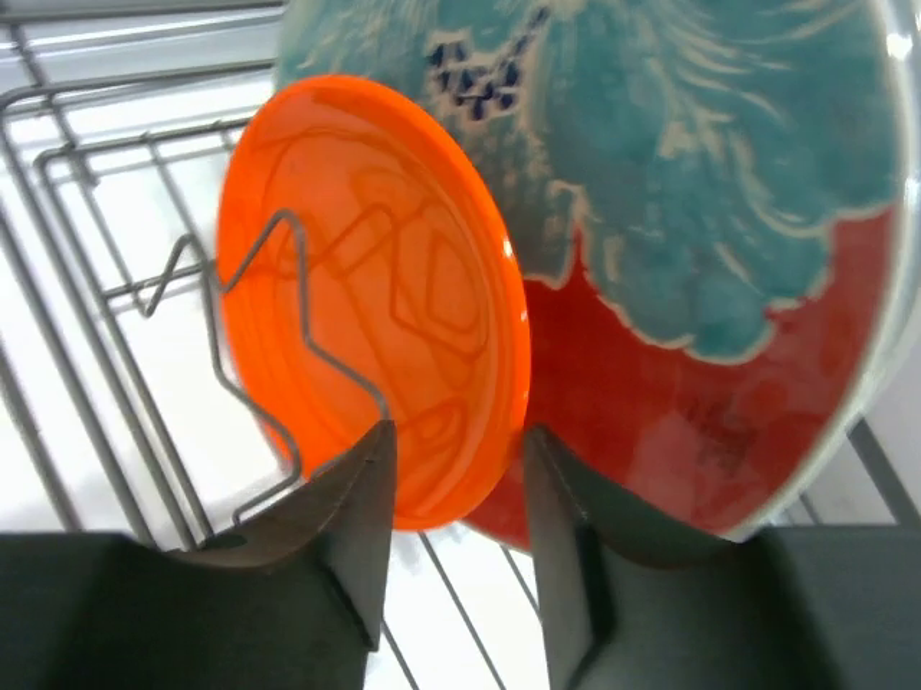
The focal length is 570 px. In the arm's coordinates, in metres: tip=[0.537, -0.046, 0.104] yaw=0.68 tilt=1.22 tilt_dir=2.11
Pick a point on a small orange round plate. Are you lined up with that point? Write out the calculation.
Small orange round plate: pixel (374, 288)
Where the gripper would land, going straight down: (422, 453)
Error right in the image ≈ -0.018 m
Error up in the image ≈ 0.052 m
Image right, in the arm's axes = (cos(yaw), sin(yaw)) = (cos(0.68), sin(0.68)) = (0.778, 0.629)
Image up, in the arm's axes = (-sin(yaw), cos(yaw)) = (-0.629, 0.778)
Move = error right × image right + error up × image up = -0.018 × (0.778, 0.629) + 0.052 × (-0.629, 0.778) = (-0.047, 0.029) m
New position = tip + move = (0.537, -0.046) + (-0.047, 0.029) = (0.490, -0.017) m
Length of the move = √((-0.047)² + 0.029²) = 0.055 m
Lined up (within 0.02 m)? 0.055 ≥ 0.02, so no
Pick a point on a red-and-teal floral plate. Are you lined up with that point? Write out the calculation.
Red-and-teal floral plate: pixel (691, 259)
Where the gripper would land, going straight down: (422, 453)
Error right in the image ≈ 0.043 m
Error up in the image ≈ 0.037 m
Image right, in the arm's axes = (cos(yaw), sin(yaw)) = (cos(0.68), sin(0.68)) = (0.778, 0.629)
Image up, in the arm's axes = (-sin(yaw), cos(yaw)) = (-0.629, 0.778)
Move = error right × image right + error up × image up = 0.043 × (0.778, 0.629) + 0.037 × (-0.629, 0.778) = (0.010, 0.056) m
New position = tip + move = (0.537, -0.046) + (0.010, 0.056) = (0.547, 0.010) m
Length of the move = √(0.010² + 0.056²) = 0.057 m
Lined up (within 0.02 m)? 0.057 ≥ 0.02, so no
